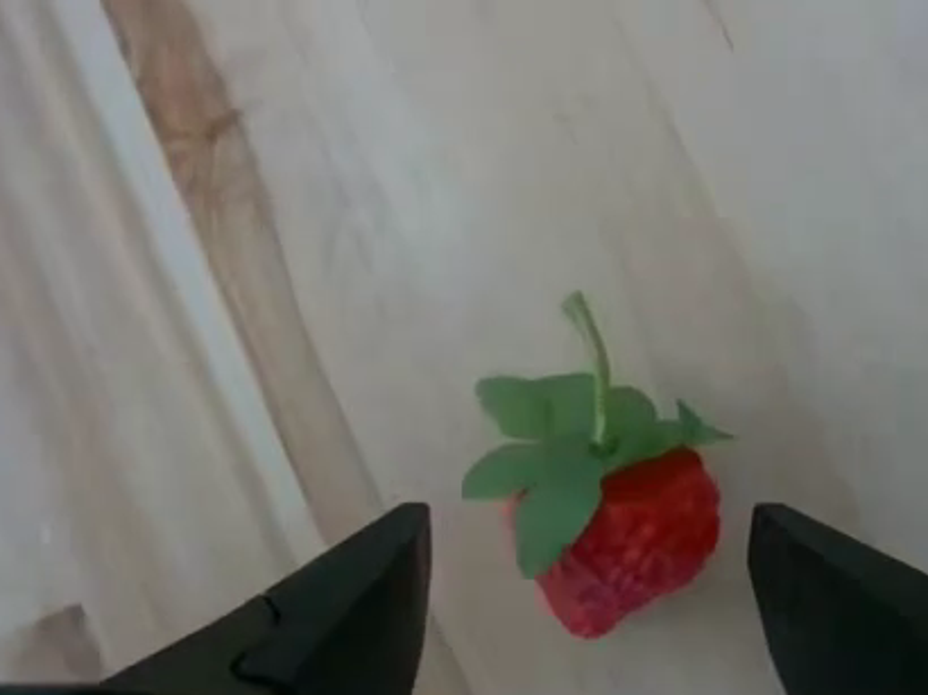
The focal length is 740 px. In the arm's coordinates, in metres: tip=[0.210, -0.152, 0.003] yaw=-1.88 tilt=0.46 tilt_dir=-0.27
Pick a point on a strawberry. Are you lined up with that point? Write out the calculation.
Strawberry: pixel (619, 533)
Spot straight below the gripper: (607, 541)
Offset right in the picture ≈ 0.002 m
Offset up in the picture ≈ 0.002 m
Picture right, in the arm's axes = (cos(yaw), sin(yaw)) = (cos(-1.88), sin(-1.88)) = (-0.304, -0.953)
Picture up, in the arm's axes = (-sin(yaw), cos(yaw)) = (0.953, -0.304)
Move = offset right × picture right + offset up × picture up = 0.002 × (-0.304, -0.953) + 0.002 × (0.953, -0.304) = (0.001, -0.003) m
Goal = tip + move = (0.210, -0.152) + (0.001, -0.003) = (0.211, -0.155) m
Distance to move = √(0.001² + (-0.003)²) = 0.003 m
Lined up (within 0.02 m)? 0.003 < 0.02, so yes
